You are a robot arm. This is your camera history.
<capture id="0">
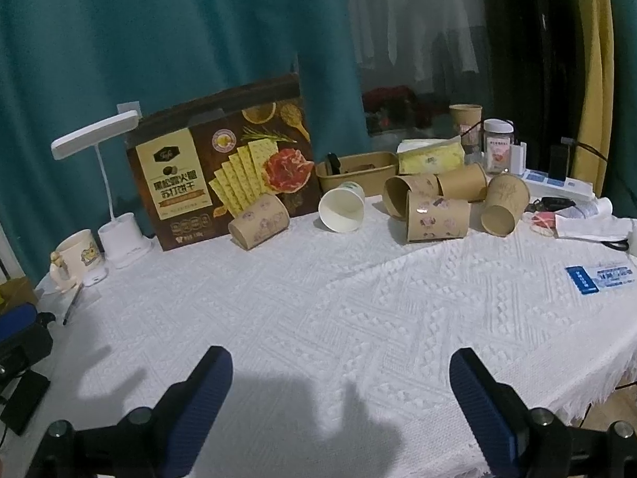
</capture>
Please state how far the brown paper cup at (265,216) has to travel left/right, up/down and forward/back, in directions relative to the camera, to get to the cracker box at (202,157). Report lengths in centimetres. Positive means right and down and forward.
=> [-12.1, -11.0, -0.4]
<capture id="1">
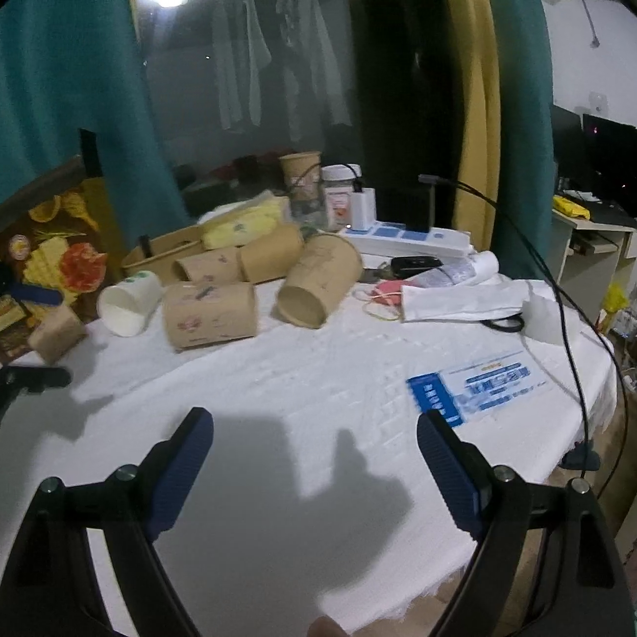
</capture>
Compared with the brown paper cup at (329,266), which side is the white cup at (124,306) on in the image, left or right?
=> left
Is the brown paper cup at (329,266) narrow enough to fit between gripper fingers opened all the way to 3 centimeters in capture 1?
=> no
